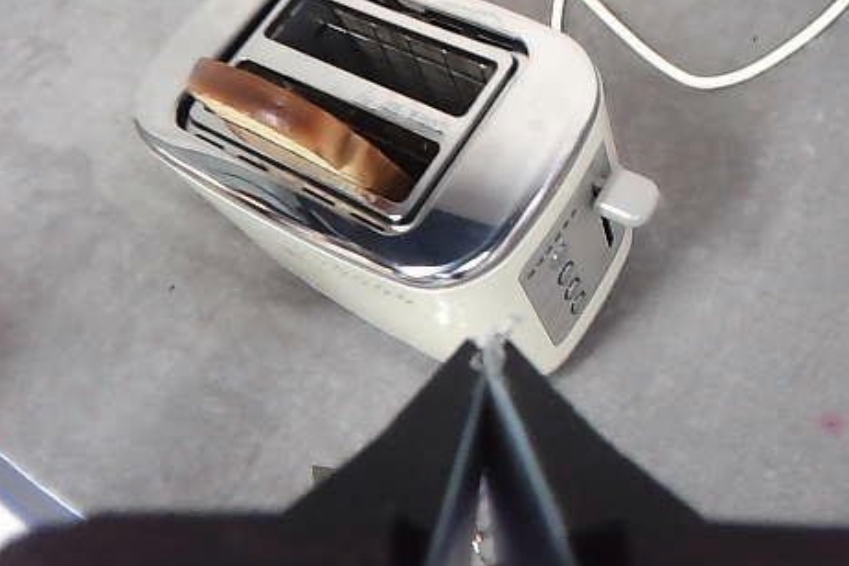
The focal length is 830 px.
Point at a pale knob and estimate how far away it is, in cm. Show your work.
Location: (625, 197)
Edge pixels: (602, 186), (653, 211)
Span in pixels = √((653 - 602)² + (211 - 186)²) = 57 px
Physical span ≈ 2.8 cm
Distance = focal length × physical span / span in pixels = 830 × 2.8 / 57 = 40.8 cm
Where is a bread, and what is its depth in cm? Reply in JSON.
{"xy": [304, 131], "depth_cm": 35.4}
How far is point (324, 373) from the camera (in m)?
0.549
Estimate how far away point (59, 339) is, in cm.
61.1
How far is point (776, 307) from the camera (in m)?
0.501
